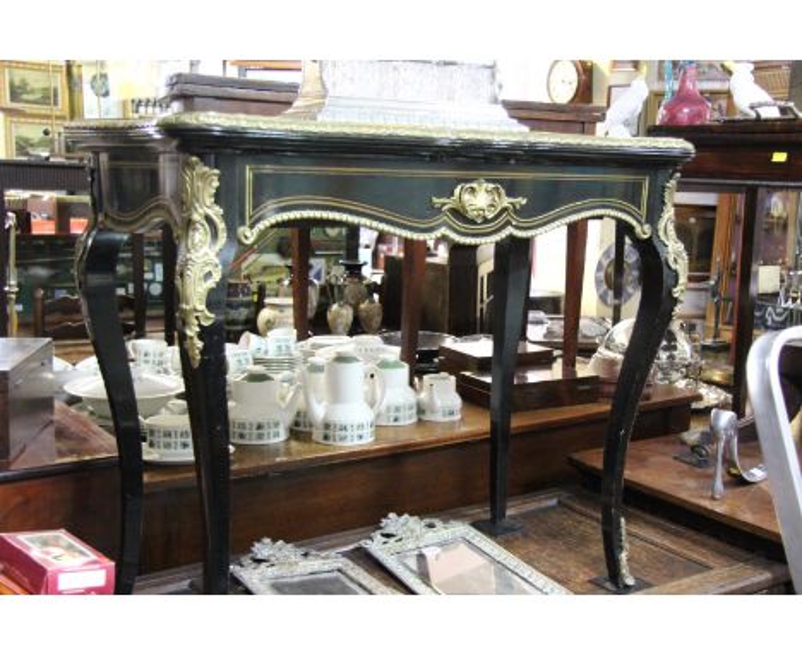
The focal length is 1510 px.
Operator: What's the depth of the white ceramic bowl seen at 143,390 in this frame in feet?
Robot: 11 ft
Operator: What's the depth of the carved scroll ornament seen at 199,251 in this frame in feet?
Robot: 9 ft
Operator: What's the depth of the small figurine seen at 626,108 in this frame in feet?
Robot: 13 ft
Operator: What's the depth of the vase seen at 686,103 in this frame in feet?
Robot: 15 ft
